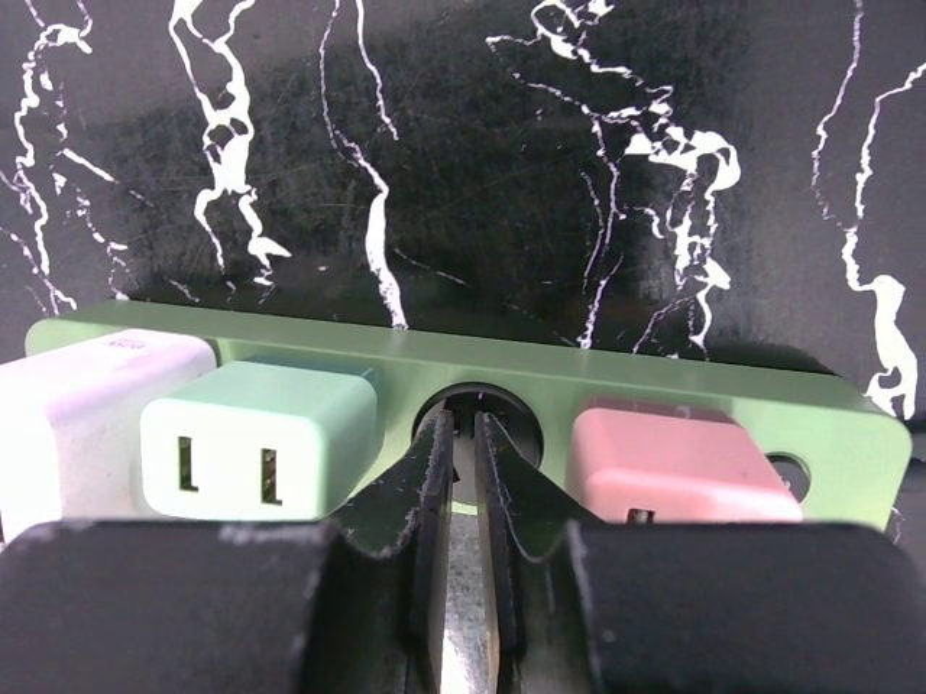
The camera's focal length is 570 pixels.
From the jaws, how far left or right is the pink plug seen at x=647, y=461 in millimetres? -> right 37 millimetres
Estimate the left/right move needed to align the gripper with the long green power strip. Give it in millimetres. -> right 87 millimetres
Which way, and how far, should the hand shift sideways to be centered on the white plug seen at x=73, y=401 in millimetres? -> left 76 millimetres
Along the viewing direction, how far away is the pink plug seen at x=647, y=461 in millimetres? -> about 112 millimetres
